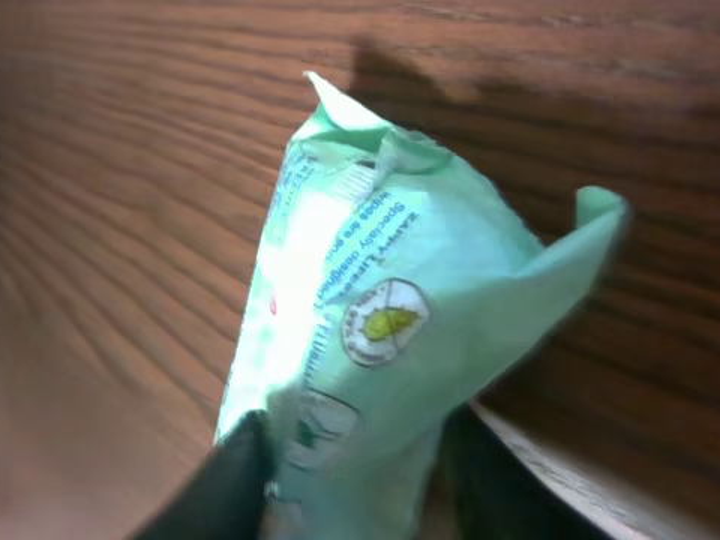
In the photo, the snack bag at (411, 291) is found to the right of the gripper.
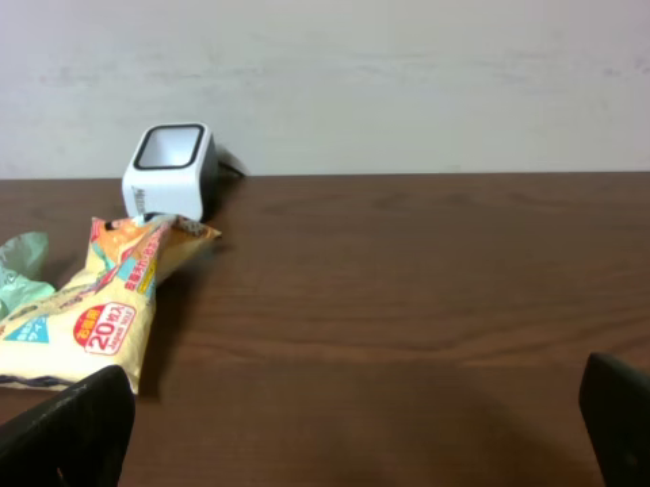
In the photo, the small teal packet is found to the left of the gripper.
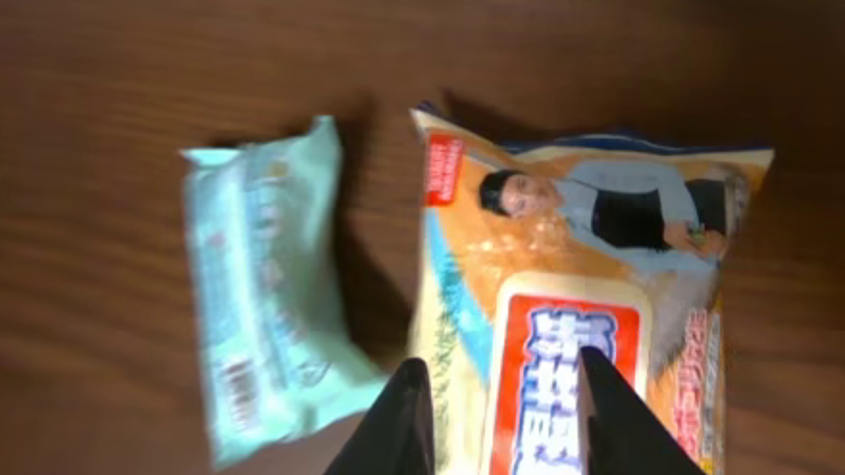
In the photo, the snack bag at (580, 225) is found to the right of the gripper.
